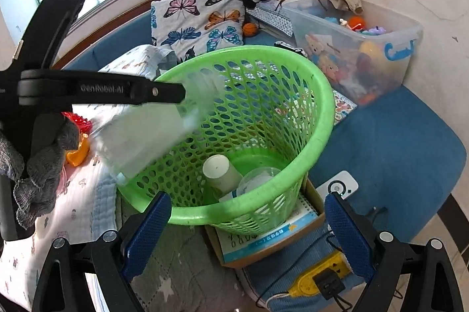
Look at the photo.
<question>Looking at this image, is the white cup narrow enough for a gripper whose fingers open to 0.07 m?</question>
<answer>yes</answer>
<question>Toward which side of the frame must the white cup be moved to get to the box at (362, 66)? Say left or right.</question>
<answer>right</answer>
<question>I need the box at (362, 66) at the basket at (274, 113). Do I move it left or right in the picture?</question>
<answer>left</answer>
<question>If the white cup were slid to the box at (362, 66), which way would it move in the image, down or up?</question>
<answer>up</answer>
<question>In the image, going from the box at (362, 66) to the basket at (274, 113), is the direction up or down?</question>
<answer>down</answer>
